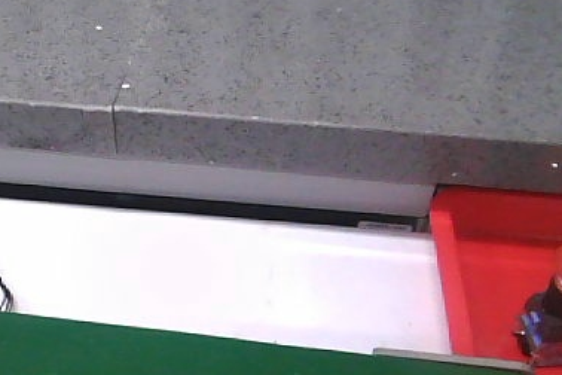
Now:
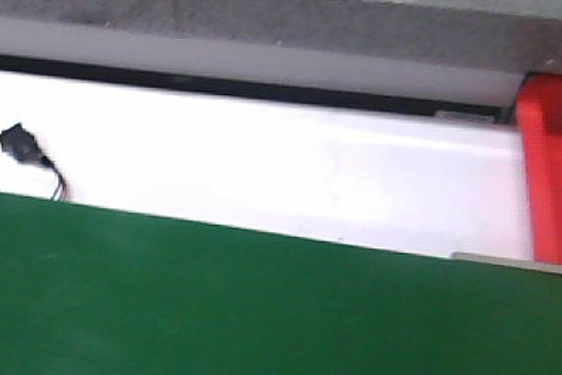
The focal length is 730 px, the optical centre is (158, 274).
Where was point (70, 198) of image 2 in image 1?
[13, 310]
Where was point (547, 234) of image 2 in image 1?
[464, 330]
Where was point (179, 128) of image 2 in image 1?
[122, 241]
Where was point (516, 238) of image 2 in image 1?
[436, 335]
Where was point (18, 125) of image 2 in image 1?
out of view
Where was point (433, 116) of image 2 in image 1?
[356, 227]
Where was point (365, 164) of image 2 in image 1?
[296, 270]
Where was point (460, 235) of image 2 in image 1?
[384, 334]
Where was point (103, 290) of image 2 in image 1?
out of view
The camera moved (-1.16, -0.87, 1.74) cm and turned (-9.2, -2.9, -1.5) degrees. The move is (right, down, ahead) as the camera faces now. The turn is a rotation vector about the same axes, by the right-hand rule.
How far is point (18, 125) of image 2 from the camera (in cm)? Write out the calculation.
In image 1: out of view, so can't triangulate
Depth: about 50.4 cm
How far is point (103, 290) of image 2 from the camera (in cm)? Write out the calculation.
In image 1: out of view, so can't triangulate
Depth: about 35.1 cm
